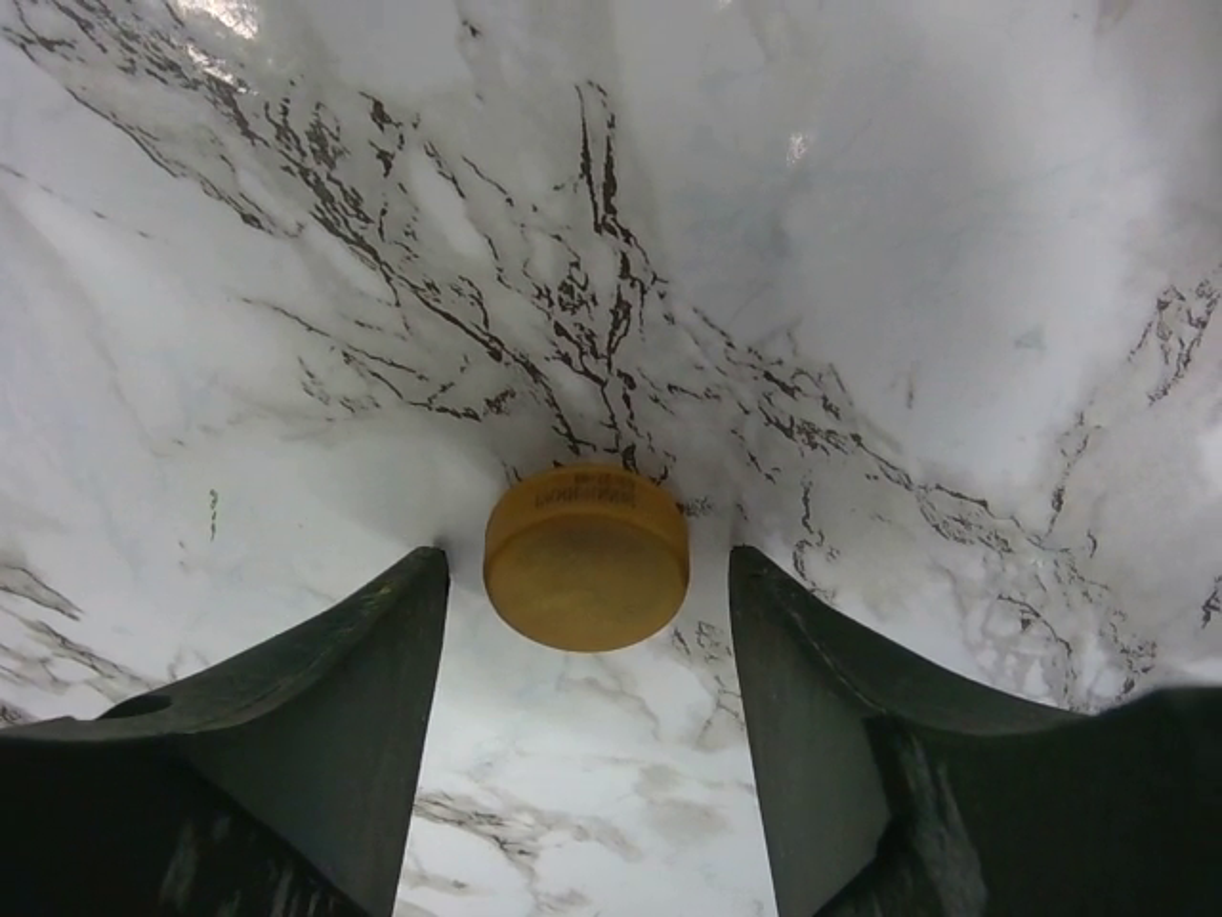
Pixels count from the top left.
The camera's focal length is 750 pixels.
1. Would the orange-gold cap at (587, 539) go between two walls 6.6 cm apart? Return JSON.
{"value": true}
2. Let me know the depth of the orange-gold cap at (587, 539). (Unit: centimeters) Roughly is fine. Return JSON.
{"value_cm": 14}
